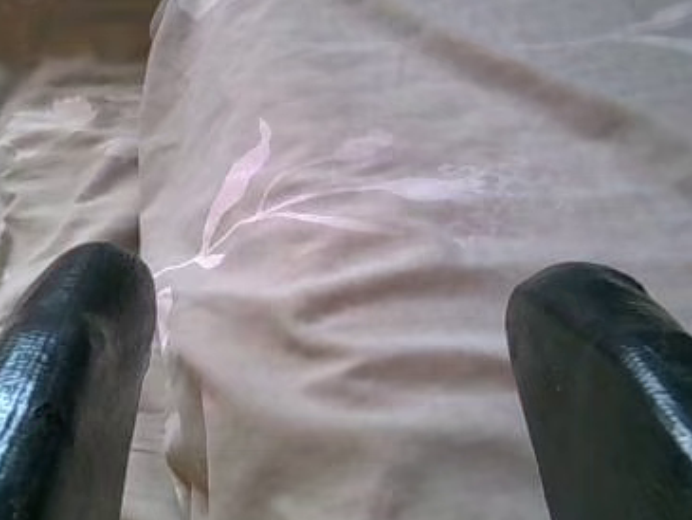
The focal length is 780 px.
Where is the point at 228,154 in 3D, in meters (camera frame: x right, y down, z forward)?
(-0.058, -0.051, 0.367)

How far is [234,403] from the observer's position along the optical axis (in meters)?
0.274

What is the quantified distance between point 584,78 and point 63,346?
0.369 m

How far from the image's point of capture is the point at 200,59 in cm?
43.1

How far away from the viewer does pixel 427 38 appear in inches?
16.27

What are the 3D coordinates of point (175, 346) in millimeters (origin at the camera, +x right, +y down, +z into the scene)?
(-70, 35, 306)

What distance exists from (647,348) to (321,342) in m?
0.208

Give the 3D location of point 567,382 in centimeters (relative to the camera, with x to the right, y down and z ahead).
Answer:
(2.5, 1.4, 9.0)

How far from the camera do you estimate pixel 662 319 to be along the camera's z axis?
0.084 metres

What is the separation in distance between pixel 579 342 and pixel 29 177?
1.435 feet

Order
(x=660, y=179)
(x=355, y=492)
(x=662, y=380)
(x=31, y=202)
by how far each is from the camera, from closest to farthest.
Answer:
(x=662, y=380)
(x=355, y=492)
(x=660, y=179)
(x=31, y=202)

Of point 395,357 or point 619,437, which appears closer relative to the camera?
point 619,437

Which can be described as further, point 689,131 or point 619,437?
point 689,131

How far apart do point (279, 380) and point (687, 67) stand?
10.88 inches

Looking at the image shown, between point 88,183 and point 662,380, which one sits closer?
point 662,380

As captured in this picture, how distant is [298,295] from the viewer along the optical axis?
0.297 m

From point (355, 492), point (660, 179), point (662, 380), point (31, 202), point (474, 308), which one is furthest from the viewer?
point (31, 202)

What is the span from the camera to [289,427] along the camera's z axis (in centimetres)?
26.1

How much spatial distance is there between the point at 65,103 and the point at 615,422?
0.496 meters

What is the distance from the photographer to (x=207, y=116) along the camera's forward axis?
0.395 m

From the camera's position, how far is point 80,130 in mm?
491

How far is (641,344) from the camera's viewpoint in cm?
7.8

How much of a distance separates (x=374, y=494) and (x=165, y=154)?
24.5cm
